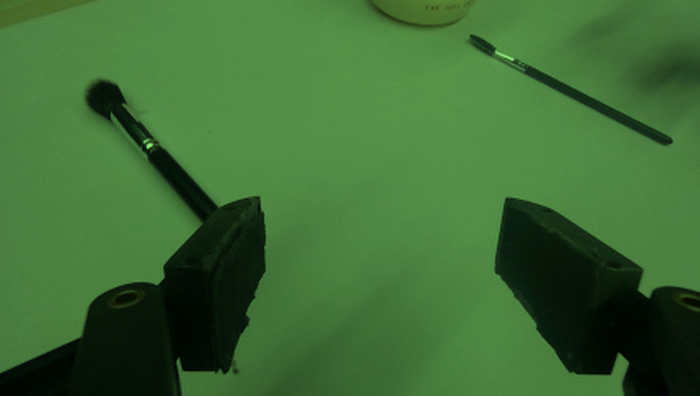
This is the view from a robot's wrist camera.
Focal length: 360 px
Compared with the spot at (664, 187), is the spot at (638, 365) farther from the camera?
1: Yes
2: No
2
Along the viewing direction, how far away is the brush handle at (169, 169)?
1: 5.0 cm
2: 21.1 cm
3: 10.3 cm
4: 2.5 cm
2
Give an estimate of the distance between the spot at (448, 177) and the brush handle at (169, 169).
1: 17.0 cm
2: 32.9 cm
1
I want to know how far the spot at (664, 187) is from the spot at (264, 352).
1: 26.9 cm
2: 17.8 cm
1
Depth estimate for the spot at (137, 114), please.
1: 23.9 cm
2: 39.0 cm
1
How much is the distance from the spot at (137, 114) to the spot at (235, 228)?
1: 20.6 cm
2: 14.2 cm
1
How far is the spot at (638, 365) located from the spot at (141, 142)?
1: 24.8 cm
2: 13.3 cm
1
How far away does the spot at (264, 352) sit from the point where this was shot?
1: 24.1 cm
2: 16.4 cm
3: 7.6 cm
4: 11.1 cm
2
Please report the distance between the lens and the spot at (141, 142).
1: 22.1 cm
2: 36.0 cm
1
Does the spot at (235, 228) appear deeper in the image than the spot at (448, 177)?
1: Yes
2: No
2
